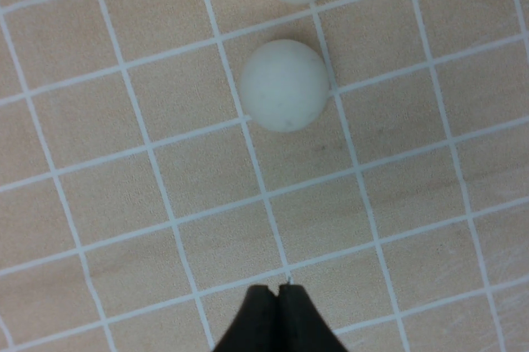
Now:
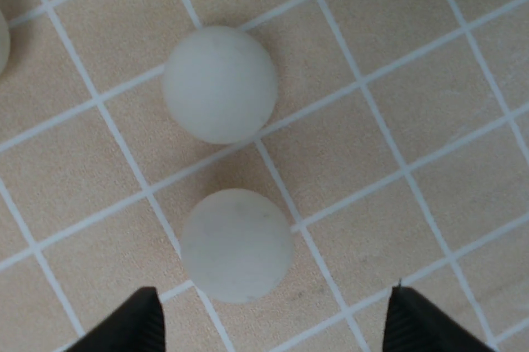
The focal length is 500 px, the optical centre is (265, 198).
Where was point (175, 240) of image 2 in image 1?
[233, 83]
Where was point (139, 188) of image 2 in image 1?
[212, 34]
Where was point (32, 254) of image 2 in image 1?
[119, 71]
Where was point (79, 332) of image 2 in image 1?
[145, 140]
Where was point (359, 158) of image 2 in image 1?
[394, 45]
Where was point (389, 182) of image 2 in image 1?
[415, 69]
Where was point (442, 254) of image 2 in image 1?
[444, 137]
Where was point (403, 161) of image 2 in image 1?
[430, 55]
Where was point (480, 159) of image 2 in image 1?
[493, 66]
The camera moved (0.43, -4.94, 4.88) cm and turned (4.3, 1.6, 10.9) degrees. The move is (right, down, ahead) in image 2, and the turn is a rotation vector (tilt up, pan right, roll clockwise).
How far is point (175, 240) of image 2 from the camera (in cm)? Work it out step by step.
Match in image 1: (233, 83)
Lens distortion: small
Corrected for the turn = (233, 83) rotated by (-4.3, -1.6, -10.9) degrees = (202, 131)
Disparity in y = 131 - 240 = -109 px
Pixels from centre = 131 - 198 = -67 px
Depth = (focal length × move down - pixels from centre × move ahead) / disparity = (500 × (-4.94) - (-67) × 4.88) / (-109) = (-2470 - (-326.96)) / (-109) = -2143.04 / (-109) = 19.7 cm
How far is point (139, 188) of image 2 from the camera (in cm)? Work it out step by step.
Match in image 1: (212, 34)
Lens distortion: small
Corrected for the turn = (212, 34) rotated by (-4.3, -1.6, -10.9) degrees = (173, 88)
Disparity in y = 88 - 188 = -100 px
Pixels from centre = 88 - 198 = -110 px
Depth = (focal length × move down - pixels from centre × move ahead) / disparity = (500 × (-4.94) - (-110) × 4.88) / (-100) = (-2470 - (-536.8)) / (-100) = -1933.2 / (-100) = 19.3 cm
